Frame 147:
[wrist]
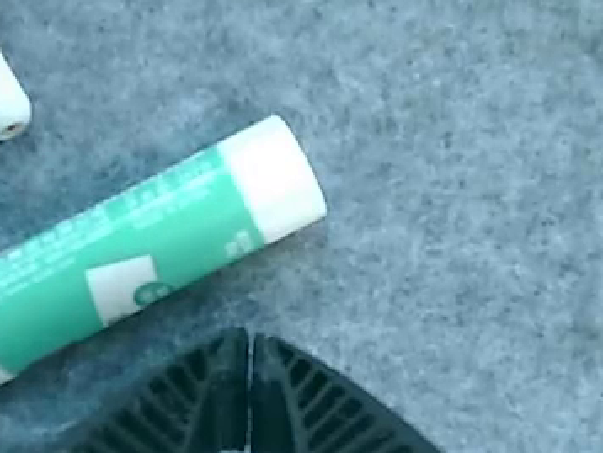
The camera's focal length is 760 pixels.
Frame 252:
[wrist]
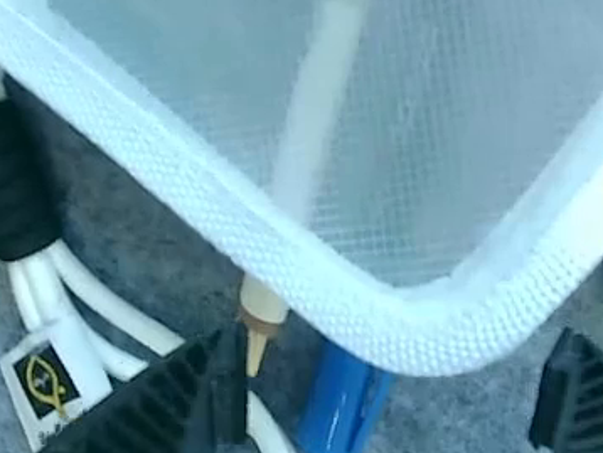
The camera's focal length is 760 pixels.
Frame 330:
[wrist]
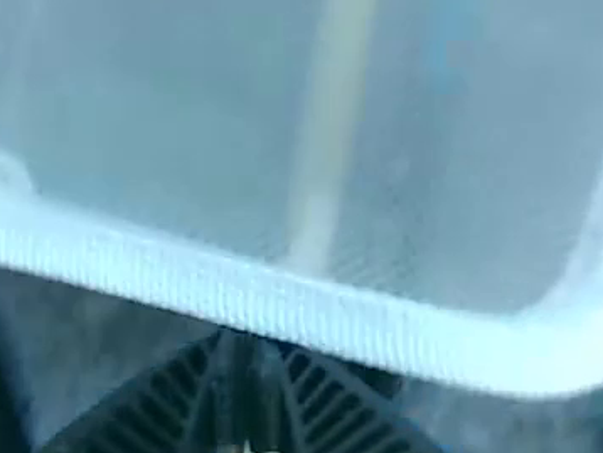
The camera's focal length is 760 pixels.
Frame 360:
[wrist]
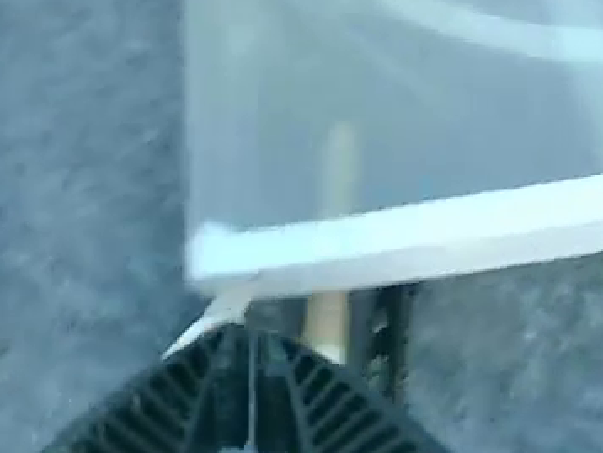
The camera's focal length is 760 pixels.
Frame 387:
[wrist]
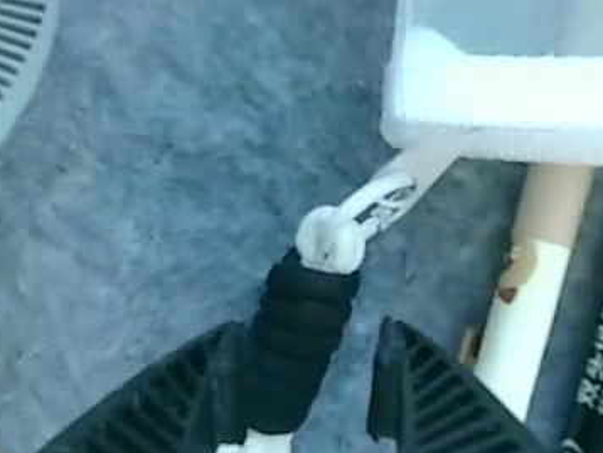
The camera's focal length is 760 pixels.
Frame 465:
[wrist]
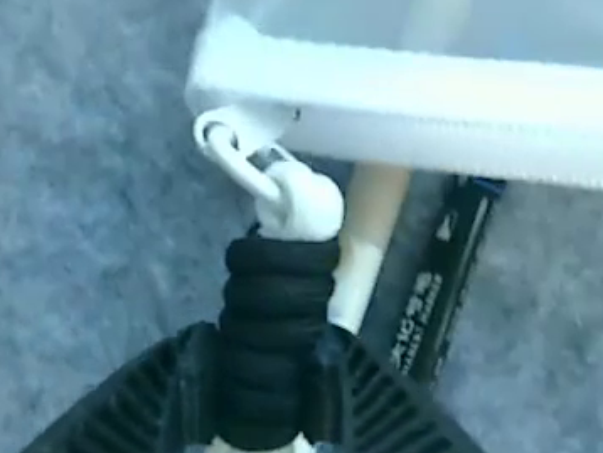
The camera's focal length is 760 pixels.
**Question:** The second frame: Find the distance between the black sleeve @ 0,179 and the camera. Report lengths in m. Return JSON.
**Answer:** {"value_m": 0.160}

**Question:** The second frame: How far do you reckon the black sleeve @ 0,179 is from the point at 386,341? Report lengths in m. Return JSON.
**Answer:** {"value_m": 0.089}

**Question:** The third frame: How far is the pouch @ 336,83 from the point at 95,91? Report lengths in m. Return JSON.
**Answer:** {"value_m": 0.050}

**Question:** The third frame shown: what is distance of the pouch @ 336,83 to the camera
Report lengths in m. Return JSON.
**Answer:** {"value_m": 0.146}

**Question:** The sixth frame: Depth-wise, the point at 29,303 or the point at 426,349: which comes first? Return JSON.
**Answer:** {"value": "point at 426,349"}

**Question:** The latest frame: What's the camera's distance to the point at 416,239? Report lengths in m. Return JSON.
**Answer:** {"value_m": 0.153}

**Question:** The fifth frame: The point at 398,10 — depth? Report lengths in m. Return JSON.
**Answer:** {"value_m": 0.142}

